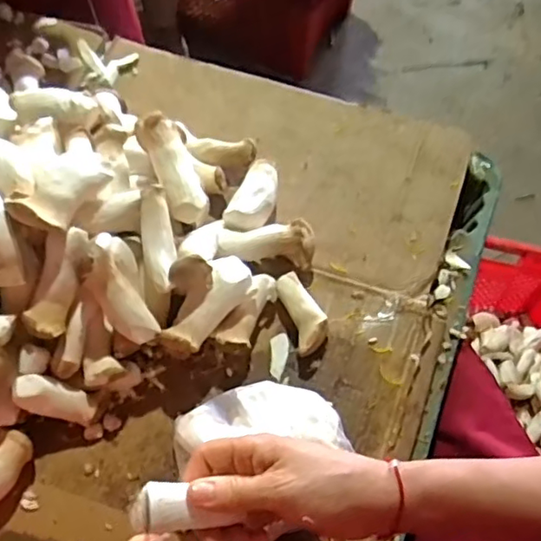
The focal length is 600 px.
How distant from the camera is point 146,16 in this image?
1.87 metres

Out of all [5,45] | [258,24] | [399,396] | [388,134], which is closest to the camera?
[399,396]

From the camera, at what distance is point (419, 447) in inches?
23.17

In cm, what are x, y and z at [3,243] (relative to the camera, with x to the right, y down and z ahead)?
(-23.4, -2.1, 53.4)

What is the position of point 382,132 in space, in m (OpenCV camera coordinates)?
(0.138, -0.165, 0.754)

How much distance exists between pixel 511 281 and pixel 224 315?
94.2 centimetres

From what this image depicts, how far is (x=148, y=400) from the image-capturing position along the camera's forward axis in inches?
23.46

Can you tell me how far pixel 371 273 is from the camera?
2.176ft

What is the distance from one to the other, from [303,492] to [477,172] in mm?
557

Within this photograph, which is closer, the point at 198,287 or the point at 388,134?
the point at 198,287

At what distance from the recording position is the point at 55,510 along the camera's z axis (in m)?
0.54

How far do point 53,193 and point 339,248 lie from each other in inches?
12.19

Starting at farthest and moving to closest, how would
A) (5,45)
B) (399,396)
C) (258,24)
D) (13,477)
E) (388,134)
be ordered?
(258,24) > (5,45) > (388,134) > (399,396) > (13,477)

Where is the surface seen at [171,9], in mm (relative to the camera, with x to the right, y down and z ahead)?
(-289, -751, 1870)

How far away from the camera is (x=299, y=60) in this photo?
191.0 centimetres

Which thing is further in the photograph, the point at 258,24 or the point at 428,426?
the point at 258,24

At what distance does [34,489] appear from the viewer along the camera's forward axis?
550mm

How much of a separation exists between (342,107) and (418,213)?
0.17 meters

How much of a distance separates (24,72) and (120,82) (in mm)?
117

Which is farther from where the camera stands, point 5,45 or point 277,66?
point 277,66

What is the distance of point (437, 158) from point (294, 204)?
17.7cm

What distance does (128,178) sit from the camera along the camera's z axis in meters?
0.65

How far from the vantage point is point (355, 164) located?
73.9cm
